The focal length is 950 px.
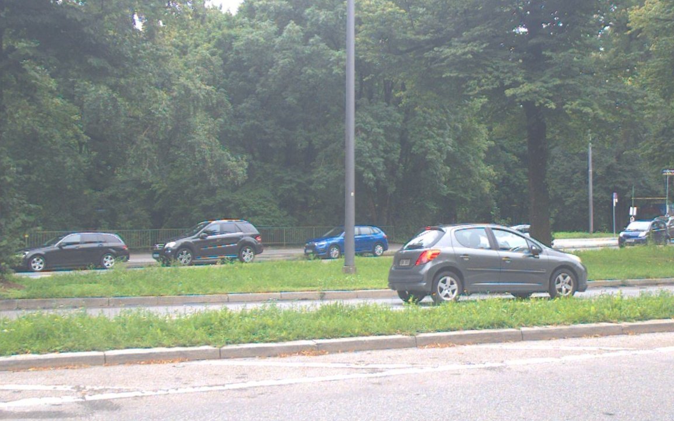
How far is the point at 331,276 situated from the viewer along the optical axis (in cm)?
2194

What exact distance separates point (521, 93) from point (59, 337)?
59.6ft

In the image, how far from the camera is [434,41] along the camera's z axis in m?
28.8

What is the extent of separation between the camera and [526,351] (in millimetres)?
10330

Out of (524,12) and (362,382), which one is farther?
(524,12)

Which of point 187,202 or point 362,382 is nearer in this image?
point 362,382

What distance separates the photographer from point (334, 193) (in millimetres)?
56174

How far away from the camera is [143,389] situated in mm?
8422

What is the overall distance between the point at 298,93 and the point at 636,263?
33.7 metres

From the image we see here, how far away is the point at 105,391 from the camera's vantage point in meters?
8.26

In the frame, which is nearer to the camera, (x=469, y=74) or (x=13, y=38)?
(x=13, y=38)

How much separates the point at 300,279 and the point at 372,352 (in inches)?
417

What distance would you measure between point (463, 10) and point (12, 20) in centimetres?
1526

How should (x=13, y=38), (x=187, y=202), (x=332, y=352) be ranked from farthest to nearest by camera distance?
(x=187, y=202)
(x=13, y=38)
(x=332, y=352)

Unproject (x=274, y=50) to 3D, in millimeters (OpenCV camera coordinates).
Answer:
(-3410, -8490, 52895)

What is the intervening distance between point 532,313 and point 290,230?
41881 millimetres

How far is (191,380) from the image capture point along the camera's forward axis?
886 cm

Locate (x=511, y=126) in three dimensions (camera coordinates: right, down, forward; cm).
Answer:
(564, -259, 3031)

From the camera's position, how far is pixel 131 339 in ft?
33.9

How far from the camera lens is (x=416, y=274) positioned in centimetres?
1706

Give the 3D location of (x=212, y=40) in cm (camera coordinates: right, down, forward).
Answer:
(-732, -960, 5692)

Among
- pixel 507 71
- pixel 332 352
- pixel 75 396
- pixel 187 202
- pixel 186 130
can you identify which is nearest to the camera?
pixel 75 396

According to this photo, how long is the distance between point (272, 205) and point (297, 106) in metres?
5.72
